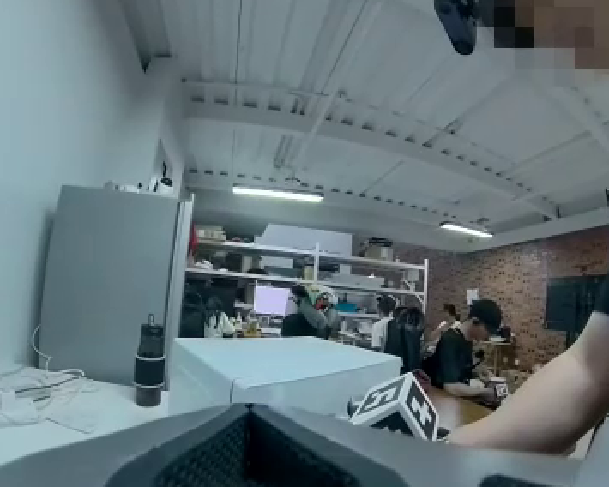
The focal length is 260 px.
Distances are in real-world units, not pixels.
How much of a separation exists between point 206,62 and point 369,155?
2064mm

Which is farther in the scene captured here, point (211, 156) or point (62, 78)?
point (211, 156)

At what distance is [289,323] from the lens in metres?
1.82

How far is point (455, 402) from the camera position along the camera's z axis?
103.7 centimetres

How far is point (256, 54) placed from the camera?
1803 mm

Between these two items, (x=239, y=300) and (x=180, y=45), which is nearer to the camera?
(x=180, y=45)

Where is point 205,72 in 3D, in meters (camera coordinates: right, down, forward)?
(-0.762, -1.473, 1.922)

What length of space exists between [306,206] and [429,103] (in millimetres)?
2512

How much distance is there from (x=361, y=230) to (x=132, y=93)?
382.6 centimetres

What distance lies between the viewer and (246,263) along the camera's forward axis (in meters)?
3.78

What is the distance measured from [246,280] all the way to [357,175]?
2.22 meters

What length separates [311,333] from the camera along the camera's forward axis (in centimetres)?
184.9

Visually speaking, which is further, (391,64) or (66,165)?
(391,64)

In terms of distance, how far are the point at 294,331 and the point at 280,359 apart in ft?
4.61

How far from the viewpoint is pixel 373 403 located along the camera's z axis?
0.804 feet

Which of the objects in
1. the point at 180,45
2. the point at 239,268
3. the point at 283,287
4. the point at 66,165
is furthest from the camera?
the point at 239,268

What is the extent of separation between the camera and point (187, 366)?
41.6cm

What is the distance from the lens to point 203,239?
3.36 meters

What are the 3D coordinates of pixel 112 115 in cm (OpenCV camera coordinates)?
(-110.5, -82.6, 124.3)

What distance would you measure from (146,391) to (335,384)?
1.869 ft

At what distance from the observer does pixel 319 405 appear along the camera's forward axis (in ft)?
1.27

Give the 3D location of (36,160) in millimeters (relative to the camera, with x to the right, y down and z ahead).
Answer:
(-1001, -375, 670)

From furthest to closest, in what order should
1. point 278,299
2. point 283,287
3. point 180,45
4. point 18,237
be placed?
point 283,287 > point 278,299 > point 180,45 > point 18,237
